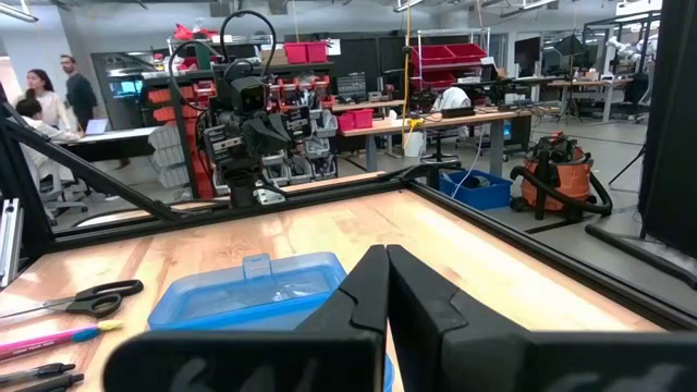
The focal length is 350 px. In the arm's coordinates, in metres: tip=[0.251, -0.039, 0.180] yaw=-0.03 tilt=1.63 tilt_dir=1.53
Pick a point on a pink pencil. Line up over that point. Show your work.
Pink pencil: at (69, 335)
Spot straight below the gripper: below the picture
Offset right in the picture ≈ -0.338 m
Offset up in the picture ≈ 0.225 m
Picture right, in the arm's axes = (cos(yaw), sin(yaw)) = (cos(-0.03), sin(-0.03)) = (1.000, -0.030)
Picture up, in the arm's axes = (-sin(yaw), cos(yaw)) = (0.030, 1.000)
Move = offset right * picture right + offset up * picture up = -0.338 * (1.000, -0.030) + 0.225 * (0.030, 1.000) = (-0.331, 0.235) m
Goal = tip + move = (0.251, -0.039) + (-0.331, 0.235) = (-0.080, 0.196) m
Distance to move = sqrt((-0.331)^2 + 0.235^2) = 0.406 m
Already lined up (within 0.02 m)? 0.406 >= 0.02, so no
